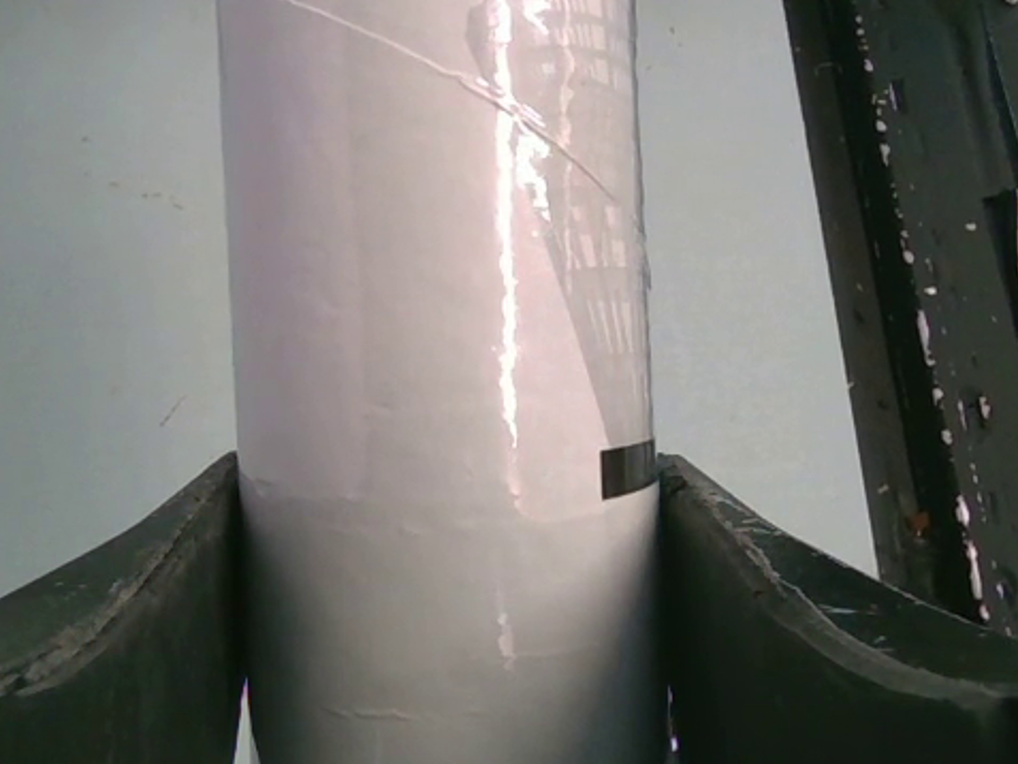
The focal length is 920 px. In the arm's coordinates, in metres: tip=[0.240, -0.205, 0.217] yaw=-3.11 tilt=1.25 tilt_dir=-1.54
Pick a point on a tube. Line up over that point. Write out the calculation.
Tube: pixel (449, 491)
Spot straight below the gripper: (460, 475)
Gap right in the picture ≈ 0.000 m
Gap up in the picture ≈ -0.012 m
Picture right, in the arm's axes = (cos(yaw), sin(yaw)) = (cos(-3.11), sin(-3.11)) = (-1.000, -0.032)
Picture up, in the arm's axes = (-sin(yaw), cos(yaw)) = (0.032, -1.000)
Move = gap right * picture right + gap up * picture up = 0.000 * (-1.000, -0.032) + (-0.012) * (0.032, -1.000) = (0.000, 0.012) m
Goal = tip + move = (0.240, -0.205) + (0.000, 0.012) = (0.240, -0.193) m
Length of the move = sqrt(0.000^2 + 0.012^2) = 0.012 m
Lined up already (within 0.02 m)? 0.012 < 0.02, so yes
